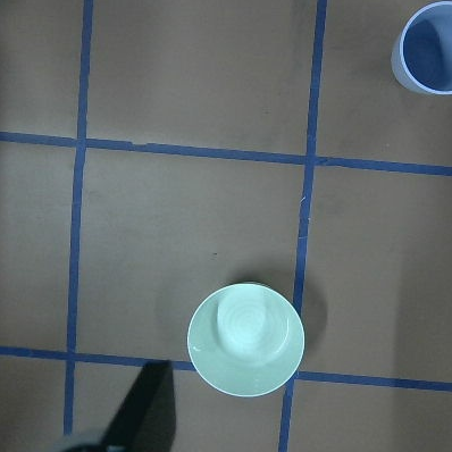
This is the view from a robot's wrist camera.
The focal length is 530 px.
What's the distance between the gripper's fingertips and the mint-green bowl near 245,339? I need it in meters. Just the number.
0.437
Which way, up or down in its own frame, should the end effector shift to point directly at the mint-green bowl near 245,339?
down
